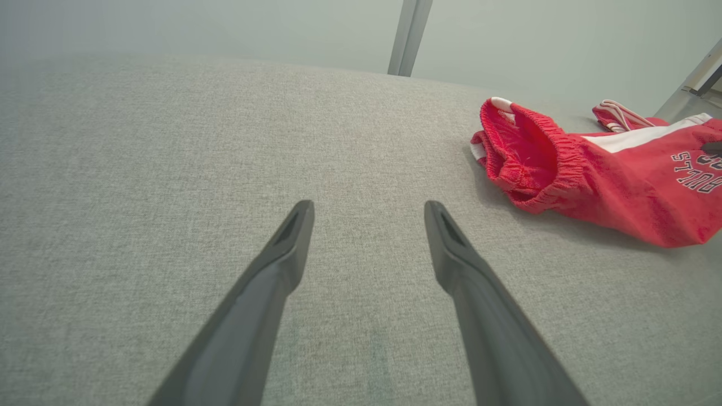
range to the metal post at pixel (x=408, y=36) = 26.5 in
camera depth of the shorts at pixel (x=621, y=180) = 8.1 in
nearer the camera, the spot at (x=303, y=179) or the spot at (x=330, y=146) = the spot at (x=303, y=179)
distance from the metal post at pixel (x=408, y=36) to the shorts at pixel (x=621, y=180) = 23.9 in
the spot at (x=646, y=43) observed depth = 31.9 in
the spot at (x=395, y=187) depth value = 8.7 in
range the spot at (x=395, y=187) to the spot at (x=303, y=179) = 2.8 in
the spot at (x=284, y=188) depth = 7.9 in
